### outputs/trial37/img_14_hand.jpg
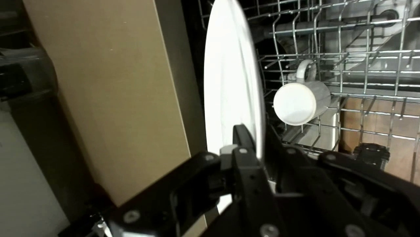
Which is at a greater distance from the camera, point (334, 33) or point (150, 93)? point (334, 33)
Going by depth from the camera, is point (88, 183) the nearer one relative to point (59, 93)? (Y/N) N
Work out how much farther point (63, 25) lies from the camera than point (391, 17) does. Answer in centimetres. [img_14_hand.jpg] 6.8
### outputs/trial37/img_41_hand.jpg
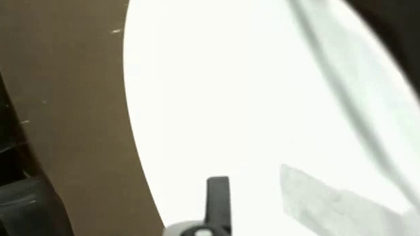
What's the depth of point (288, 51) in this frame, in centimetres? 16.1
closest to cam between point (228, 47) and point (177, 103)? point (228, 47)
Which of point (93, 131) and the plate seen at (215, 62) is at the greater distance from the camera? point (93, 131)
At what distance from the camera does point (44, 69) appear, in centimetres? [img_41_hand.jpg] 42.1
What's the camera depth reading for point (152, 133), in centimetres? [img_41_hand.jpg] 25.6
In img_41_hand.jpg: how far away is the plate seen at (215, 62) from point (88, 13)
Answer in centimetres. 14.4
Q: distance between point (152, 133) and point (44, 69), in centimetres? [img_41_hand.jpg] 20.2
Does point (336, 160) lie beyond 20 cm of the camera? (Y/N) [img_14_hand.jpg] N
